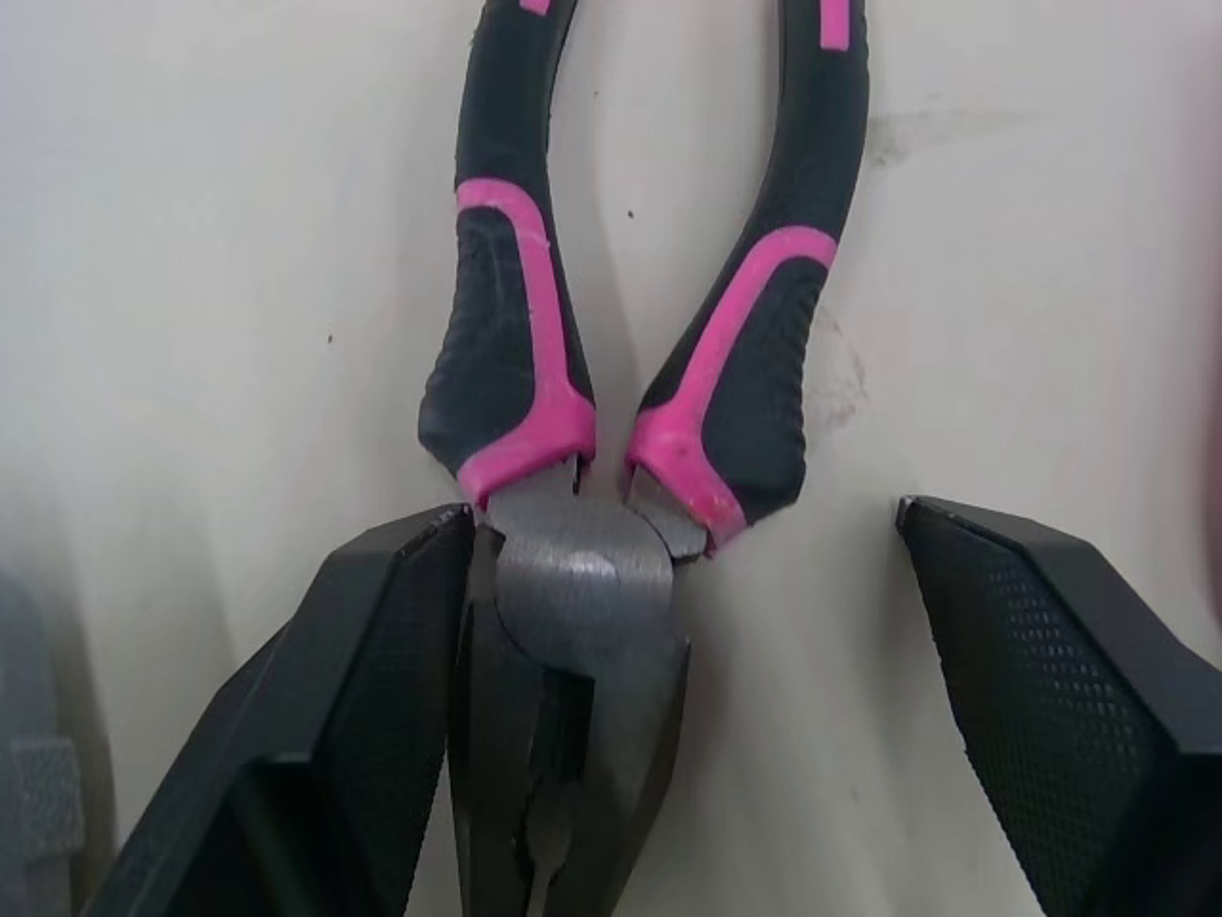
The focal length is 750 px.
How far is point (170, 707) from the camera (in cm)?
9.8
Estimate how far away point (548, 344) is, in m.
0.097
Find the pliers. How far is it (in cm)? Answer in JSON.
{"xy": [575, 650], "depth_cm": 8.3}
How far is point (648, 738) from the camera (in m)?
0.081
